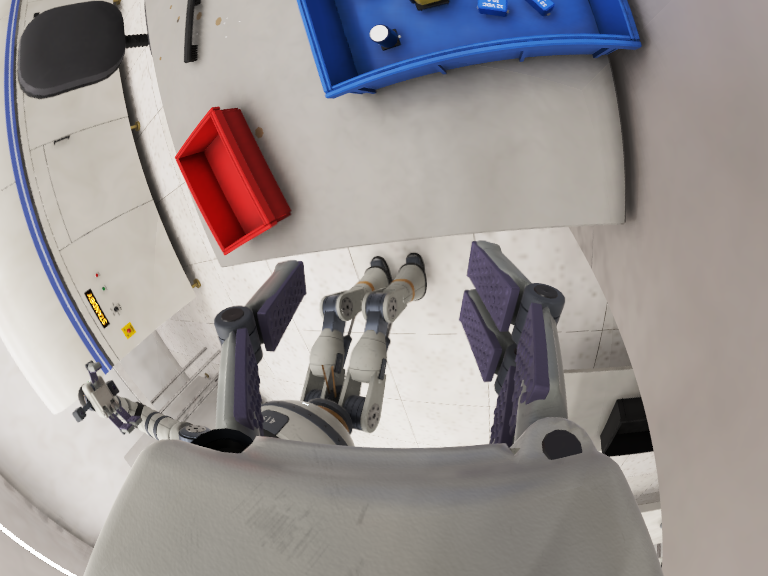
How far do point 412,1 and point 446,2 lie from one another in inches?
1.38

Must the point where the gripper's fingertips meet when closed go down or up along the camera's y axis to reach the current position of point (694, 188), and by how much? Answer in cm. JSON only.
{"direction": "up", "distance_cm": 7.7}

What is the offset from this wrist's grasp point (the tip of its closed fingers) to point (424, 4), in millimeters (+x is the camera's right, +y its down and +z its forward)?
(41, -290, 65)

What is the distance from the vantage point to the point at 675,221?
0.158 metres

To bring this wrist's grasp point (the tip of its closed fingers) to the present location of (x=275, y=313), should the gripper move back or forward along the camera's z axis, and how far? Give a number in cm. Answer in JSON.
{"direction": "back", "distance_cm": 2.7}

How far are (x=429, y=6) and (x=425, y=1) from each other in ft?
0.051

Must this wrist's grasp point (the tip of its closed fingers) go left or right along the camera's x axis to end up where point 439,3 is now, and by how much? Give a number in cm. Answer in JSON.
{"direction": "right", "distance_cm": 5.7}

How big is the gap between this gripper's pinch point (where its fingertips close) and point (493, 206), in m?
0.242

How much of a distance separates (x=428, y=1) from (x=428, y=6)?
0.014 metres

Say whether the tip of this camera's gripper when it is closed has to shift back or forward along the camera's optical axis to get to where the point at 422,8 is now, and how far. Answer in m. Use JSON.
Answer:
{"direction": "forward", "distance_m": 0.074}

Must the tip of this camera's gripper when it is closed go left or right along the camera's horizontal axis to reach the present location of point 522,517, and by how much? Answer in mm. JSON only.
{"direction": "right", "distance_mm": 17}

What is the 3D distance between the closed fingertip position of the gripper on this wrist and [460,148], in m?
0.241

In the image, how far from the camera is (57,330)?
0.935 m

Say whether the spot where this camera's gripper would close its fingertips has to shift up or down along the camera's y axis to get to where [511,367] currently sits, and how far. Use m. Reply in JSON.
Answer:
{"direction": "down", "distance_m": 0.026}

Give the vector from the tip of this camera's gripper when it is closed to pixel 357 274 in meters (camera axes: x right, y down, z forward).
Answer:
(-0.127, -0.067, 1.264)

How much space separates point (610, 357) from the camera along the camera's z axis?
1105mm

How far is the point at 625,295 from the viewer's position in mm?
298

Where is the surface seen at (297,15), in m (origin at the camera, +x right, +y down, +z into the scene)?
(-0.112, -0.353, 0.250)

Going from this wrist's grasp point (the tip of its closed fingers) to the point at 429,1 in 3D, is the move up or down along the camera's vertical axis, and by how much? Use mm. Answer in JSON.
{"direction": "up", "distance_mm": 288}

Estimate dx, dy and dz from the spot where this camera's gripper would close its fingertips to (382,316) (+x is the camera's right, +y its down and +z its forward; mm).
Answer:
(-5, 84, 752)
